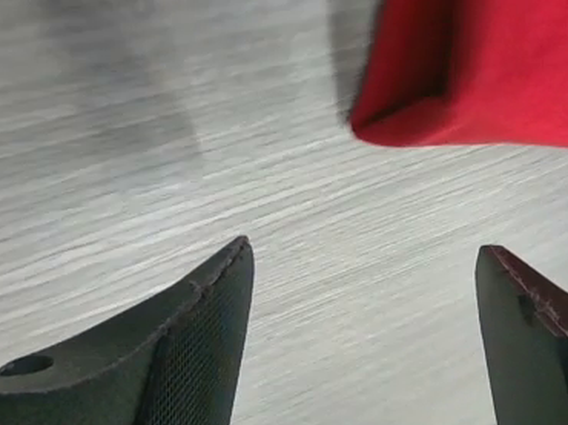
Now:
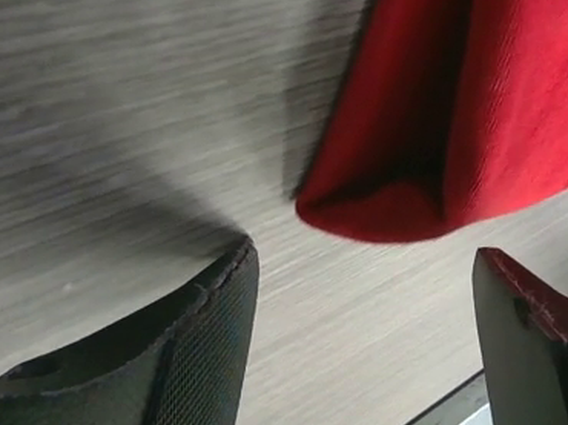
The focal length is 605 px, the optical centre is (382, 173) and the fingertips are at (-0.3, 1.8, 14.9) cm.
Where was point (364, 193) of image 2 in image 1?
[401, 107]
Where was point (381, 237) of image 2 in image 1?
[411, 140]
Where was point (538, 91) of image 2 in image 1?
[538, 15]
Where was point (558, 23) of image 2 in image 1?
out of view
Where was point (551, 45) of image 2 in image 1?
out of view
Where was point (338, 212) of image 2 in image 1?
[380, 125]
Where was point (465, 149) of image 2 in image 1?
[461, 49]
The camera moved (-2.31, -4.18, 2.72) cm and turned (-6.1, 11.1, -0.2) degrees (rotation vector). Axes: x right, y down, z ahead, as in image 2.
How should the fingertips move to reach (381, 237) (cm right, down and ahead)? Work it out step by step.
In image 1: (411, 140)
Lens distortion: small
Without the rotation = (411, 140) rotated by (6.1, -11.1, 0.2) degrees = (293, 74)
Parallax in y = 74 - 237 = -163 px
Pixels from centre = 74 - 173 = -99 px
Depth = (focal length * move down - pixels from centre * move ahead) / parallax = (605 * (-4.18) - (-99) * 2.72) / (-163) = (-2528.9 - (-269.28)) / (-163) = -2259.62 / (-163) = 13.9 cm
Right of the camera = (x - centre x) * depth / focal length = (381 - 382) * 13.9 / 605 = 0.0 cm
Down from the camera = (y - centre y) * depth / focal length = (237 - 173) * 13.9 / 605 = 1.5 cm
From the fingertips = (right, down, depth) - fingertips = (0.0, 1.5, 13.9) - (-0.3, 1.8, 14.9) = (0.3, -0.3, -1.0) cm
Between the fingers? maybe
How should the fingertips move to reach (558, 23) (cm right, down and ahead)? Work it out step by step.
In image 1: out of view, so can't triangulate
Depth ~ 13.3 cm
Right of the camera = (x - centre x) * depth / focal length = (558 - 382) * 13.3 / 605 = 3.9 cm
Down from the camera = (y - centre y) * depth / focal length = (23 - 173) * 13.3 / 605 = -3.3 cm
From the fingertips = (right, down, depth) - fingertips = (3.9, -3.3, 13.3) - (-0.3, 1.8, 14.9) = (4.2, -5.1, -1.6) cm
Between the fingers? no
